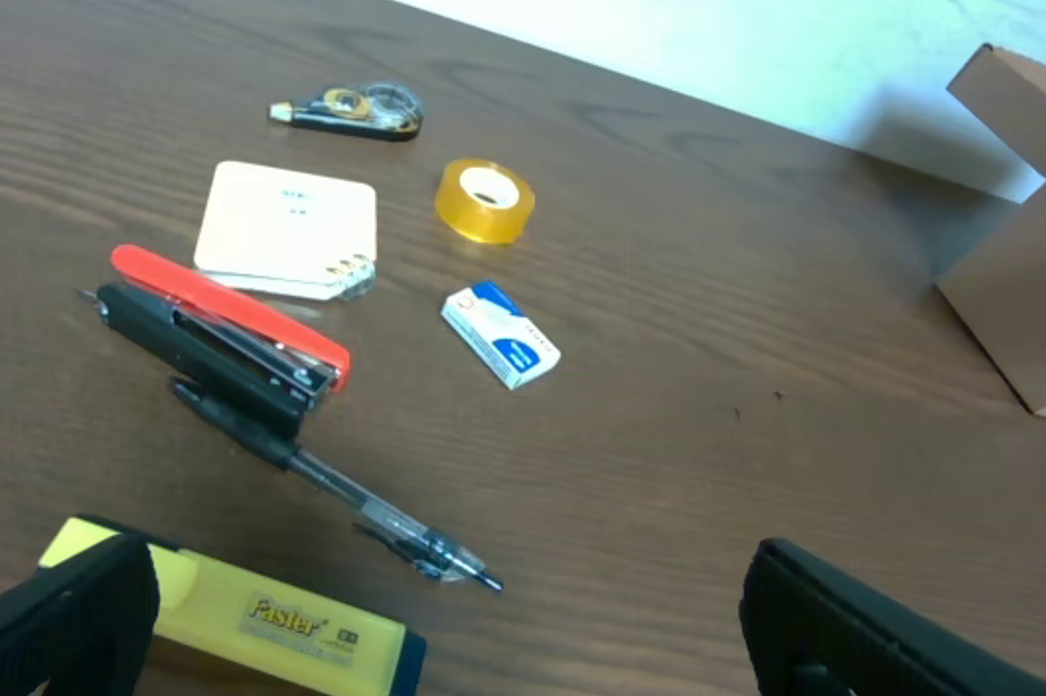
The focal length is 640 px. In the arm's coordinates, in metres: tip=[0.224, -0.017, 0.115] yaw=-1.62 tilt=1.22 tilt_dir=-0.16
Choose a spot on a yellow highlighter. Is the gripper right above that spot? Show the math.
Yellow highlighter: at (279, 629)
Going straight down, the gripper lands: below the image
Offset right in the image ≈ -0.014 m
Offset up in the image ≈ 0.026 m
Image right, in the arm's axes = (cos(yaw), sin(yaw)) = (cos(-1.62), sin(-1.62)) = (-0.049, -0.999)
Image up, in the arm's axes = (-sin(yaw), cos(yaw)) = (0.999, -0.049)
Move = offset right · image right + offset up · image up = -0.014 · (-0.049, -0.999) + 0.026 · (0.999, -0.049) = (0.027, 0.013) m
Goal = tip + move = (0.224, -0.017) + (0.027, 0.013) = (0.251, -0.004) m
Distance to move = √(0.027² + 0.013²) = 0.030 m
Lined up (within 0.02 m)? 0.030 ≥ 0.02, so no
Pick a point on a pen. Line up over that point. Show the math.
Pen: at (415, 541)
Going straight down, the gripper lands: below the image
Offset right in the image ≈ 0.027 m
Offset up in the image ≈ 0.063 m
Image right, in the arm's axes = (cos(yaw), sin(yaw)) = (cos(-1.62), sin(-1.62)) = (-0.049, -0.999)
Image up, in the arm's axes = (-sin(yaw), cos(yaw)) = (0.999, -0.049)
Move = offset right · image right + offset up · image up = 0.027 · (-0.049, -0.999) + 0.063 · (0.999, -0.049) = (0.062, -0.030) m
Goal = tip + move = (0.224, -0.017) + (0.062, -0.030) = (0.286, -0.047) m
Distance to move = √(0.062² + (-0.030)²) = 0.069 m
Already lined up (within 0.02 m)? 0.069 ≥ 0.02, so no
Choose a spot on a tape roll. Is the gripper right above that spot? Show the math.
Tape roll: at (486, 200)
Going straight down, the gripper lands: below the image
Offset right in the image ≈ 0.056 m
Offset up in the image ≈ 0.263 m
Image right, in the arm's axes = (cos(yaw), sin(yaw)) = (cos(-1.62), sin(-1.62)) = (-0.049, -0.999)
Image up, in the arm's axes = (-sin(yaw), cos(yaw)) = (0.999, -0.049)
Move = offset right · image right + offset up · image up = 0.056 · (-0.049, -0.999) + 0.263 · (0.999, -0.049) = (0.260, -0.069) m
Goal = tip + move = (0.224, -0.017) + (0.260, -0.069) = (0.484, -0.086) m
Distance to move = √(0.260² + (-0.069)²) = 0.269 m
Lined up (within 0.02 m)? 0.269 ≥ 0.02, so no
